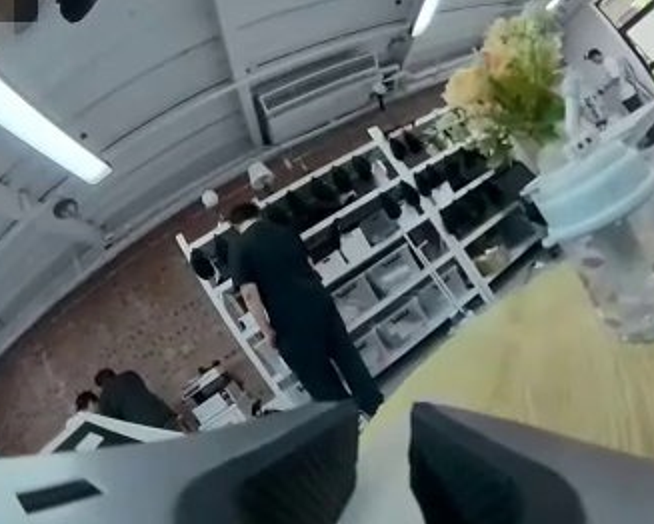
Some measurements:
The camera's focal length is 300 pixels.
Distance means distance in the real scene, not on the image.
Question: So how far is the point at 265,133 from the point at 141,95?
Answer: Around 1.33 m.

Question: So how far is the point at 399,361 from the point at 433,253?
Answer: Around 1.04 m.

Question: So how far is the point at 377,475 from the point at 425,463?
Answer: Around 0.26 m.

